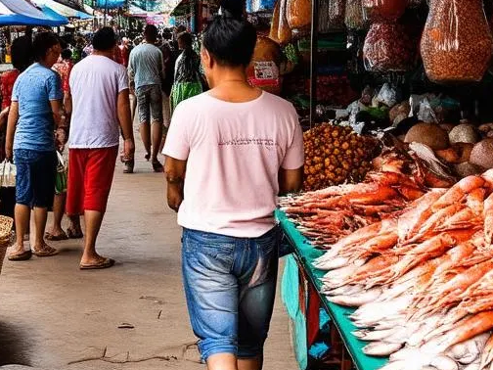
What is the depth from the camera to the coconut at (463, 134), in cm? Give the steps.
Opposite edges: (448, 133), (478, 133)
Actual size parallel to the image plane ~ 21.4 cm
Size in pixels = 478 - 448 = 30 px
Focal length ~ 930 px
Depth = focal length * actual size / size in pixels = 930 * 21.4 / 30 = 663.4 cm
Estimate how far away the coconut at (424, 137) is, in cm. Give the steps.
Opposite edges: (407, 131), (449, 144)
Actual size parallel to the image plane ~ 29.8 cm
Size in pixels = sqrt((449 - 407)**2 + (144 - 131)**2) = 44 px
Depth = focal length * actual size / size in pixels = 930 * 29.8 / 44 = 629.9 cm
